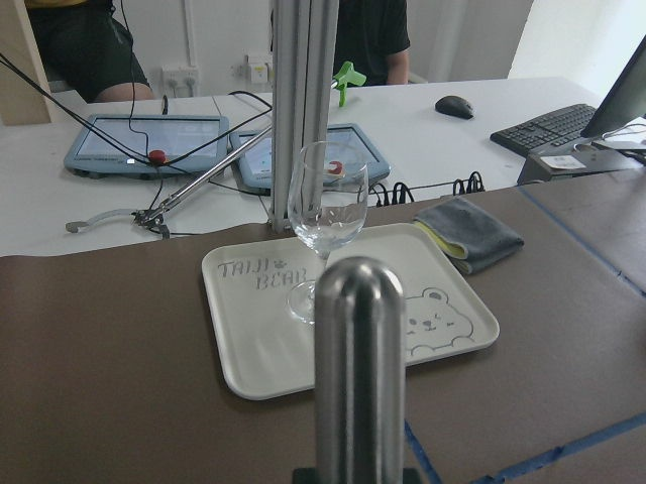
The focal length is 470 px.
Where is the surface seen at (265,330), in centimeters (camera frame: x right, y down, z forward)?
(-5.6, 8.4, 46.1)

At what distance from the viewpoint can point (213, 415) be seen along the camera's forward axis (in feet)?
1.32

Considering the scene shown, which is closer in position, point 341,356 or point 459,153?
point 341,356

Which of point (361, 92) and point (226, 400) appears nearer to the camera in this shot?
point (226, 400)

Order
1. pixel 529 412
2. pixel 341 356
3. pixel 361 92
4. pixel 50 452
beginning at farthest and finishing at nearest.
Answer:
1. pixel 361 92
2. pixel 529 412
3. pixel 50 452
4. pixel 341 356

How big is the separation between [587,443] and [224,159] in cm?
60.5

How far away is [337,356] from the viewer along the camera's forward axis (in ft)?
0.31

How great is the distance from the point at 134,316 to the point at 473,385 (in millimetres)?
331

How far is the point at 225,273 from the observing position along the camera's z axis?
0.50 meters

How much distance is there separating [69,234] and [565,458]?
2.126 feet

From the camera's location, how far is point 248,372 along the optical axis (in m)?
0.43

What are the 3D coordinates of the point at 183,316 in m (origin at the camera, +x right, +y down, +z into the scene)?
(-0.140, 0.071, 0.467)

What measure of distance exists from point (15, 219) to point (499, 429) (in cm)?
68.9

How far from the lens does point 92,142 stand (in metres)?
0.82

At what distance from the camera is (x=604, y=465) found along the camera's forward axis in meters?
0.39

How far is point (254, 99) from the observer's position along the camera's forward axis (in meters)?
0.94

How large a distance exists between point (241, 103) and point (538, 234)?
62.4cm

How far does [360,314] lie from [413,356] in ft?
1.21

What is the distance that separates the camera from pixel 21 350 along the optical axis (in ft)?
1.43

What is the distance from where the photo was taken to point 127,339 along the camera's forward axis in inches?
17.61

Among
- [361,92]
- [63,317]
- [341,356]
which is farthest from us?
[361,92]

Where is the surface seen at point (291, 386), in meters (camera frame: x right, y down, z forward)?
(-0.029, 0.127, 0.421)

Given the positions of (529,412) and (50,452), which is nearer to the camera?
(50,452)
